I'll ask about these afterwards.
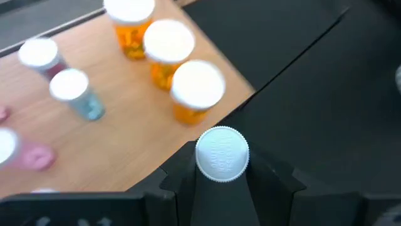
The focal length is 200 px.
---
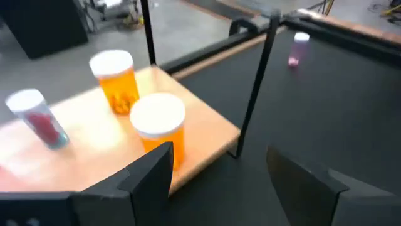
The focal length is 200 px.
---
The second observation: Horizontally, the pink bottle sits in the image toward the right.
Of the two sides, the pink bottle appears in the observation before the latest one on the left.
